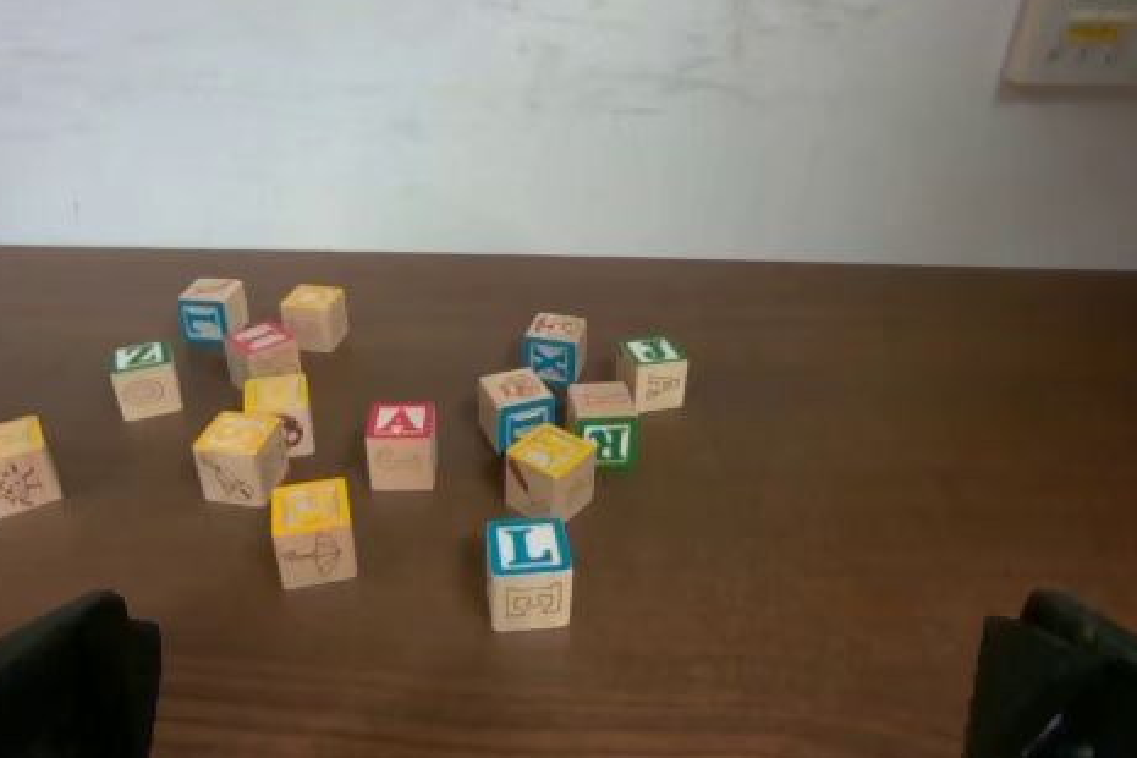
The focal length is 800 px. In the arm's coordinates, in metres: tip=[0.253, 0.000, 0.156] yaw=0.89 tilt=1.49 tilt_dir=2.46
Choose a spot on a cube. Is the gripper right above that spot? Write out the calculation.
Cube: pixel (526, 544)
Spot straight below the gripper: below the image
Offset right in the image ≈ 0.001 m
Offset up in the image ≈ 0.163 m
Image right, in the arm's axes = (cos(yaw), sin(yaw)) = (cos(0.89), sin(0.89)) = (0.629, 0.777)
Image up, in the arm's axes = (-sin(yaw), cos(yaw)) = (-0.777, 0.629)
Move = offset right × image right + offset up × image up = 0.001 × (0.629, 0.777) + 0.163 × (-0.777, 0.629) = (-0.126, 0.103) m
New position = tip + move = (0.253, 0.000) + (-0.126, 0.103) = (0.127, 0.103) m
Length of the move = √((-0.126)² + 0.103²) = 0.163 m
Lined up (within 0.02 m)? 0.163 ≥ 0.02, so no
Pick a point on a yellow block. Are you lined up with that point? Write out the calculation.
Yellow block: pixel (311, 507)
Spot straight below the gripper: below the image
Offset right in the image ≈ -0.087 m
Offset up in the image ≈ 0.183 m
Image right, in the arm's axes = (cos(yaw), sin(yaw)) = (cos(0.89), sin(0.89)) = (0.629, 0.777)
Image up, in the arm's axes = (-sin(yaw), cos(yaw)) = (-0.777, 0.629)
Move = offset right × image right + offset up × image up = -0.087 × (0.629, 0.777) + 0.183 × (-0.777, 0.629) = (-0.197, 0.048) m
New position = tip + move = (0.253, 0.000) + (-0.197, 0.048) = (0.056, 0.048) m
Length of the move = √((-0.197)² + 0.048²) = 0.203 m
Lined up (within 0.02 m)? 0.203 ≥ 0.02, so no
